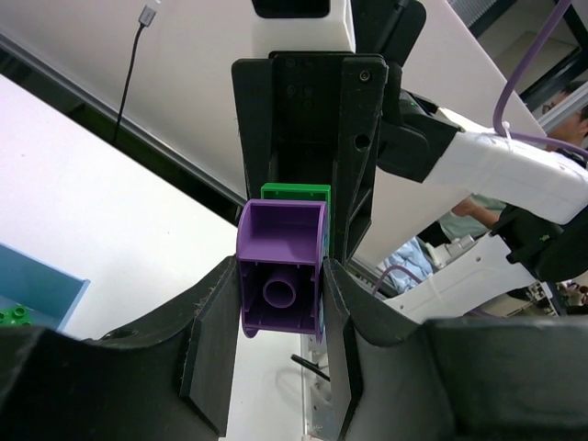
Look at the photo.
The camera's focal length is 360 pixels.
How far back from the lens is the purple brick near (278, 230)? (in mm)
146 millimetres
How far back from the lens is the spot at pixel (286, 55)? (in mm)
198 millimetres
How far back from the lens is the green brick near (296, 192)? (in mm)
158 millimetres
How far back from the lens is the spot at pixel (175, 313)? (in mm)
88 millimetres
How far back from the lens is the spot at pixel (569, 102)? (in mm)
810 millimetres
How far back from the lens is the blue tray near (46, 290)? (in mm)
346 millimetres
